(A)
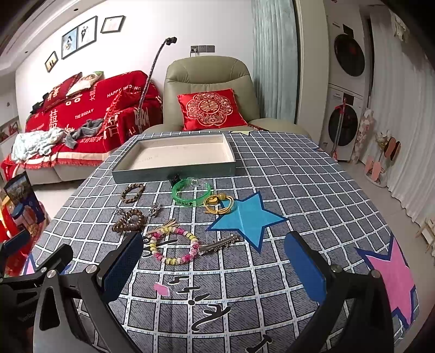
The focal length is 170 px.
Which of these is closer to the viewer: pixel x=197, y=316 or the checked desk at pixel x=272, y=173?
Pixel x=197, y=316
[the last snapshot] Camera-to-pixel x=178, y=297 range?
Approx. 161mm
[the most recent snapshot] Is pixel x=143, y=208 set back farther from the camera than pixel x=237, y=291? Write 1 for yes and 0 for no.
1
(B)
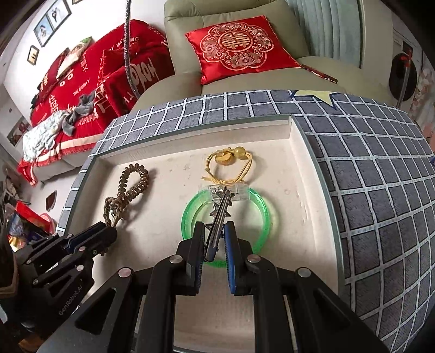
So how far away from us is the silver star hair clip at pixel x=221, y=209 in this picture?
Approx. 134mm
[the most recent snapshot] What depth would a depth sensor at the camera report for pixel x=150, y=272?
Approx. 70mm
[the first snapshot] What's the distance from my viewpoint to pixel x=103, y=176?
Approx. 400mm
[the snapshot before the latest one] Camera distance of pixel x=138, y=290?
Approx. 164mm
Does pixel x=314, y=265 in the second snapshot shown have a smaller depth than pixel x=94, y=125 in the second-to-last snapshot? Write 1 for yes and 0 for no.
1
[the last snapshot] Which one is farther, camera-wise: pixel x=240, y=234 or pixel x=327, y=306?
Pixel x=240, y=234
